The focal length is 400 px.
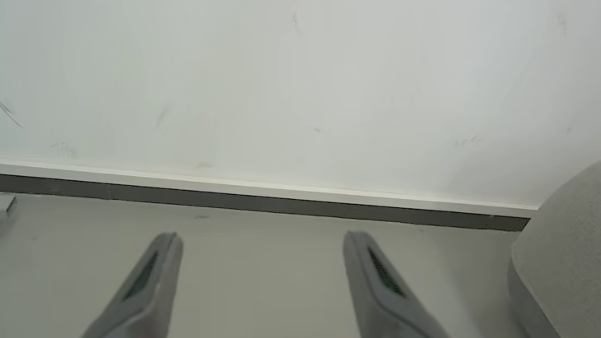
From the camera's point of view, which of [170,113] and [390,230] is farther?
[390,230]

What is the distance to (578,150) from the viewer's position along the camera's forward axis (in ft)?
2.817

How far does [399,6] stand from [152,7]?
1.223 ft

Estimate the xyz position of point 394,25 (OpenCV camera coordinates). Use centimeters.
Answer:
(14.4, -22.2, 67.2)

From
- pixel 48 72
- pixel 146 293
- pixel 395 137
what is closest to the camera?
pixel 146 293

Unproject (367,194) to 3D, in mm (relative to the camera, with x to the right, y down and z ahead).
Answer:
(135, 54, 840)

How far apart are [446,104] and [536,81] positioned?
155 mm

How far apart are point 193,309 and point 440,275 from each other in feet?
1.555

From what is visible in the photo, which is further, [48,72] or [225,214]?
[225,214]

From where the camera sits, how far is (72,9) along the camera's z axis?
1.919 feet

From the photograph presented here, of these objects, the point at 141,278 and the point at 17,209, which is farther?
the point at 17,209

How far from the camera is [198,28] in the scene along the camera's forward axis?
0.629 metres

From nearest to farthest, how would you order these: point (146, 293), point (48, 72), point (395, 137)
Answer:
point (146, 293) → point (48, 72) → point (395, 137)

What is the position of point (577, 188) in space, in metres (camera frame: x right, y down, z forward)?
(0.389, 0.030, 0.604)

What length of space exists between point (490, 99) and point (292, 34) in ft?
1.230

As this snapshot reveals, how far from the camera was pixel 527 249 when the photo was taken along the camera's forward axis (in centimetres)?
65.9

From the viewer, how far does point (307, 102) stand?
72.2 cm

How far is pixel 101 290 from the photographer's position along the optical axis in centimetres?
58.9

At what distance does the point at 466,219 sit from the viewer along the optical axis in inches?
36.19

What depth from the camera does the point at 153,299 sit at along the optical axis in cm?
8.0

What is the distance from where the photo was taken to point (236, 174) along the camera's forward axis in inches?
30.70

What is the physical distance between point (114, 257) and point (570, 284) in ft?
2.270

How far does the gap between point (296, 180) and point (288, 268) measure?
0.181 metres
